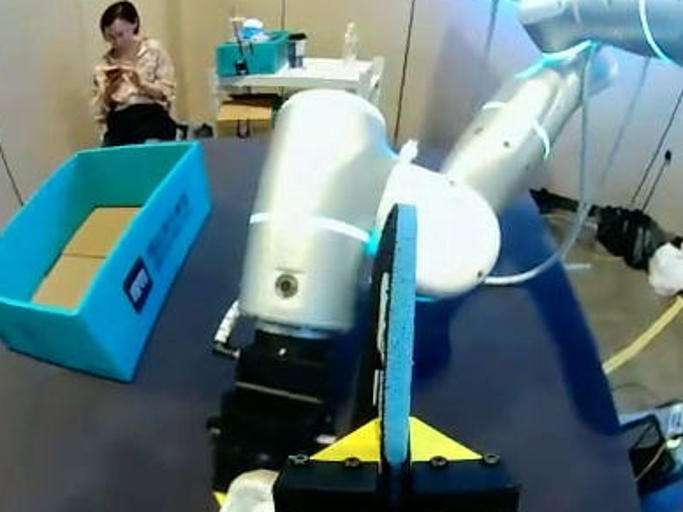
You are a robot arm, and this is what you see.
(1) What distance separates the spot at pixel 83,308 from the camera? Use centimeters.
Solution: 32.1 centimeters
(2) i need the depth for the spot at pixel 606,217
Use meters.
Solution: 1.864 meters
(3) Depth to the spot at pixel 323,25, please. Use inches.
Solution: 71.5 inches
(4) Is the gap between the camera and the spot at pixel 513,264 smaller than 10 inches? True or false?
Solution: False
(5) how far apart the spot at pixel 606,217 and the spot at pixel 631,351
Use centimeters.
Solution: 94.6 centimeters
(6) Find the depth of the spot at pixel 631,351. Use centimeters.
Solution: 129.4 centimeters
